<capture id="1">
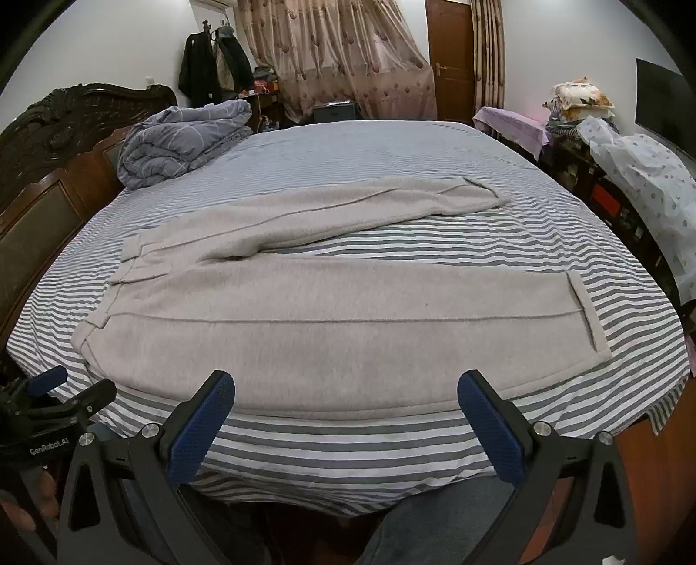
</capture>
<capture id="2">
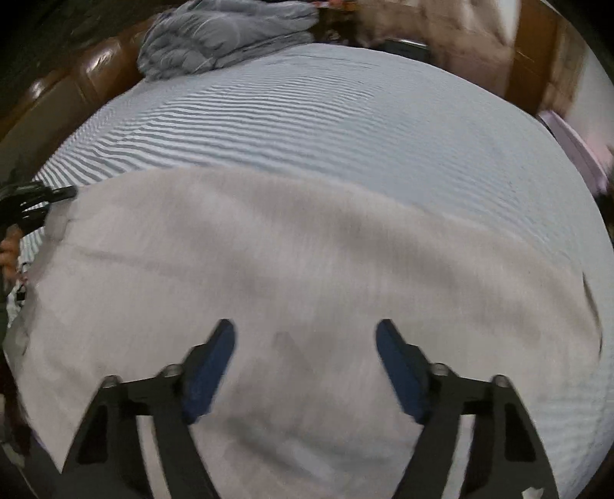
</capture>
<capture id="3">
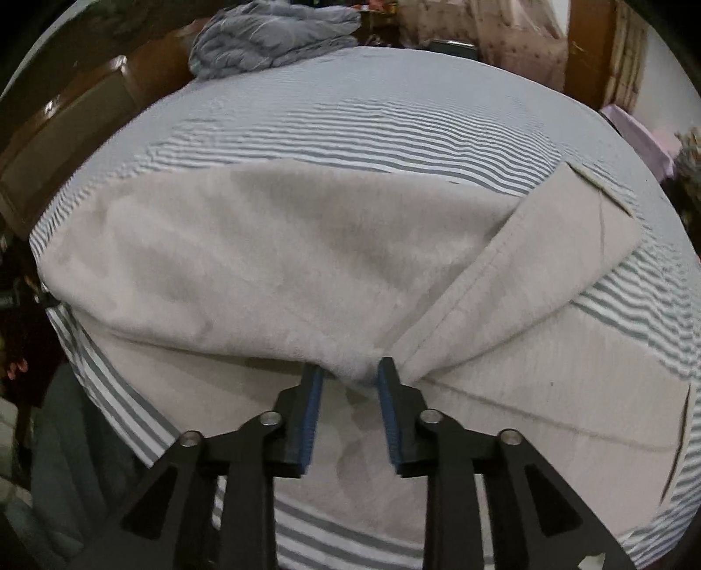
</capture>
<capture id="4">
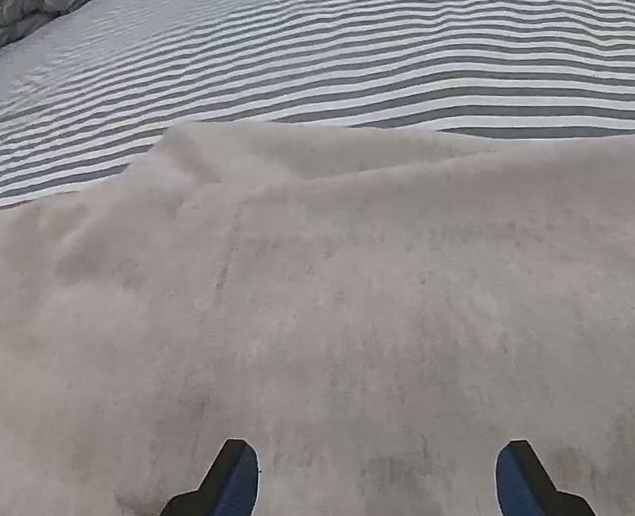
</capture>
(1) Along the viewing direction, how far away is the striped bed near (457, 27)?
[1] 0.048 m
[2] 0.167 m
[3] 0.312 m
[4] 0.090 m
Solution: 3
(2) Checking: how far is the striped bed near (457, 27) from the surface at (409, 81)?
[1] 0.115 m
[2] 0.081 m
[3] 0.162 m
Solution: 2
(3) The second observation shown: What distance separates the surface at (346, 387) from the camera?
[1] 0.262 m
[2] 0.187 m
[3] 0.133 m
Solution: 3
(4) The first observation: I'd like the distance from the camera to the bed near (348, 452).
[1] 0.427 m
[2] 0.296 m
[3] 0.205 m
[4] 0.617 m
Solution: 3
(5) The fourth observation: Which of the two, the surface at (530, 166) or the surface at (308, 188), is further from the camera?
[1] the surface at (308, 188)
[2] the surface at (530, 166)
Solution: 1
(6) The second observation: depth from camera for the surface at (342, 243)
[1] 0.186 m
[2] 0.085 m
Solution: 1
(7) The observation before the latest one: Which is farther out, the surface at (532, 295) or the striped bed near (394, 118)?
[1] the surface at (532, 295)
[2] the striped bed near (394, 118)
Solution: 2
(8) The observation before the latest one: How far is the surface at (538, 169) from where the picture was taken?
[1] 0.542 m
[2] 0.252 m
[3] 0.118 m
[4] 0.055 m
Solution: 2
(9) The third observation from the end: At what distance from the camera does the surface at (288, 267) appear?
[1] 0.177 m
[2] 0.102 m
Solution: 1
